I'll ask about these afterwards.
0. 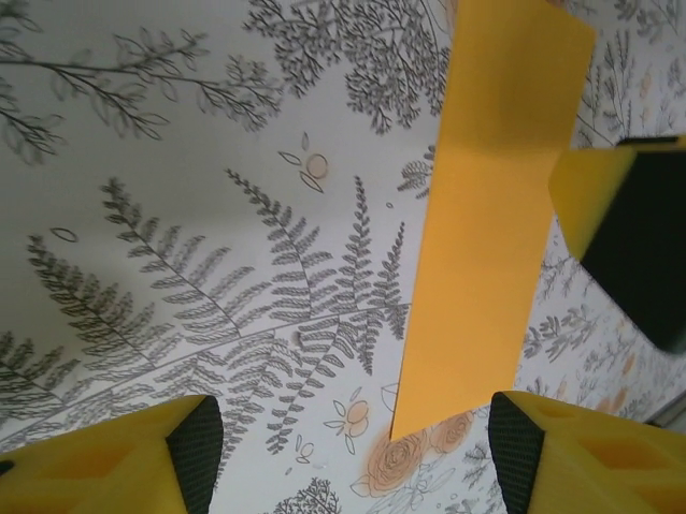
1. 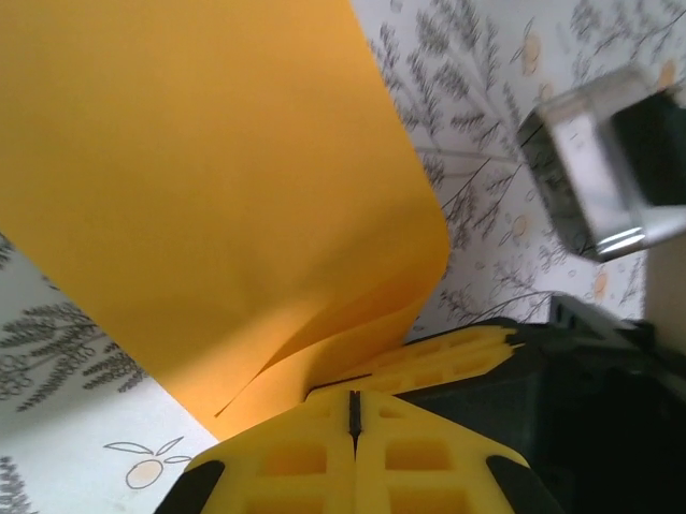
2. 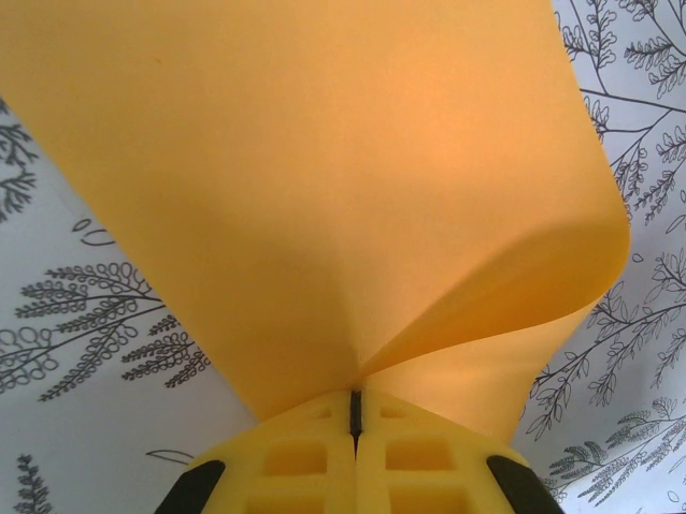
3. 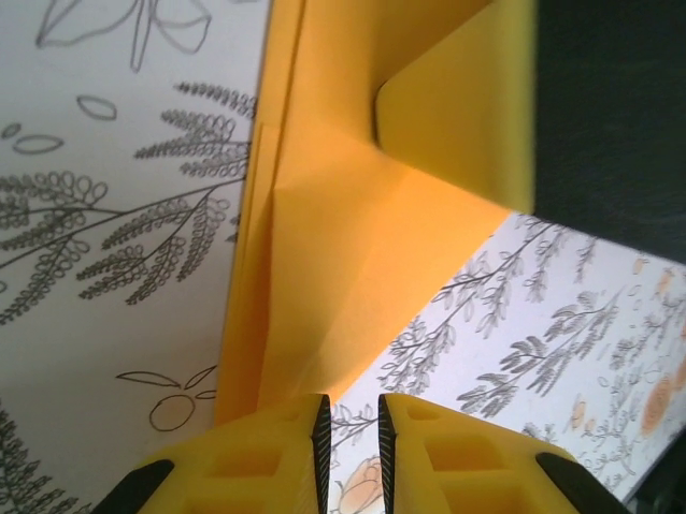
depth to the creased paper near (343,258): 9.8 centimetres
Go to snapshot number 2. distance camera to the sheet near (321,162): 7.8 centimetres
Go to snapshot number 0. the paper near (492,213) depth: 18.7 centimetres
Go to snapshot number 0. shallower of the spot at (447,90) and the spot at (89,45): the spot at (89,45)
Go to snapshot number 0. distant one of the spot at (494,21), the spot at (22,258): the spot at (494,21)
